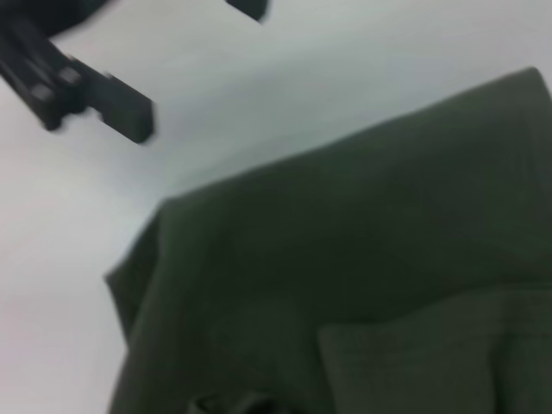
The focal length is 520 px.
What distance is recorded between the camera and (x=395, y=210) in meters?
0.276

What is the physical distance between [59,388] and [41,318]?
40mm

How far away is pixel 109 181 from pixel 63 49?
0.106m

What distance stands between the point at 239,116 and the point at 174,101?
0.044m

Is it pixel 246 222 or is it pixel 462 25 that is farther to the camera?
pixel 462 25

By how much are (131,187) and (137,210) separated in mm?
16

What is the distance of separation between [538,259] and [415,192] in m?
0.068

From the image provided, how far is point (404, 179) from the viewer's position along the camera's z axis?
0.917ft

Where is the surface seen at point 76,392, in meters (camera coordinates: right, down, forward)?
(-0.108, 0.096, 0.278)

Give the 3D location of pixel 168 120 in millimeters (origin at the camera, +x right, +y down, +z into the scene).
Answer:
(-70, -55, 326)

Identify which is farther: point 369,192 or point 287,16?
point 287,16

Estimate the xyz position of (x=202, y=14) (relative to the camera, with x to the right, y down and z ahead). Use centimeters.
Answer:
(-5.3, -13.0, 35.2)

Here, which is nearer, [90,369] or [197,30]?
[90,369]

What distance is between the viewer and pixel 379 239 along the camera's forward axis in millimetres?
272

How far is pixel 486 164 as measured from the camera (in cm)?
27.9

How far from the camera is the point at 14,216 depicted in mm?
315

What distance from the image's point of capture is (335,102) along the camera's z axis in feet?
1.043

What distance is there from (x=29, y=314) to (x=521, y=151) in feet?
0.929

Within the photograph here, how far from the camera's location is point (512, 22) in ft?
1.070

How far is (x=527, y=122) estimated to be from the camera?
286 millimetres

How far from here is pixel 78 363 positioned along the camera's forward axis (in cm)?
28.3
